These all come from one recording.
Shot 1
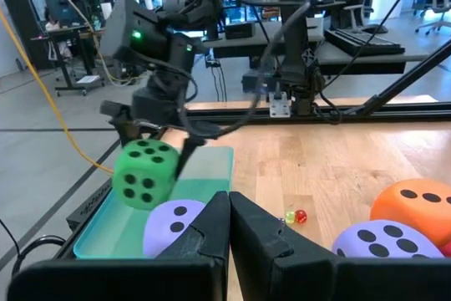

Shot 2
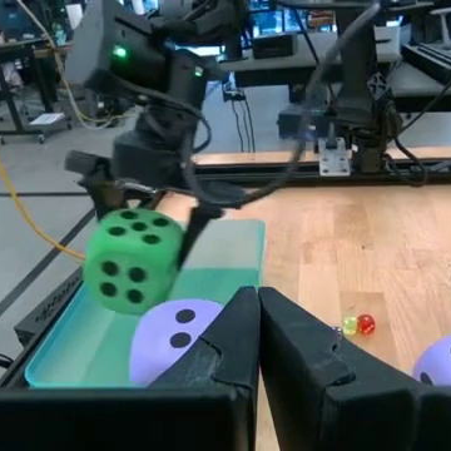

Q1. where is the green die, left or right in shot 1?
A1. Left.

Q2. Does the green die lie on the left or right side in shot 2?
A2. Left.

